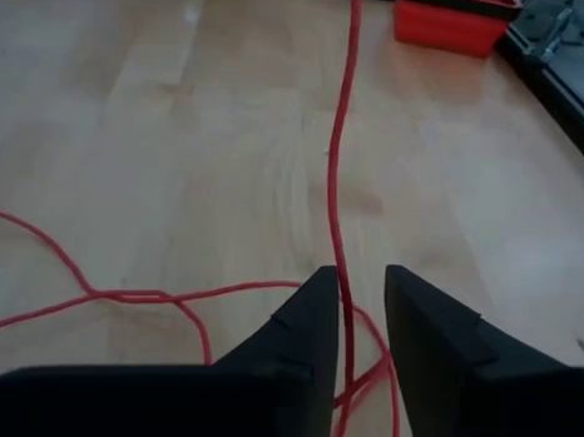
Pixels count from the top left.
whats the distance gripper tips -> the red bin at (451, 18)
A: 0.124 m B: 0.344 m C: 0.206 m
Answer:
B
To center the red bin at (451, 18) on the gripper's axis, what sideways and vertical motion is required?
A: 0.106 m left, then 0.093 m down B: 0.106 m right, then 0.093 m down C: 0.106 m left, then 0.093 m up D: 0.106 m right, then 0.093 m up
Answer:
D
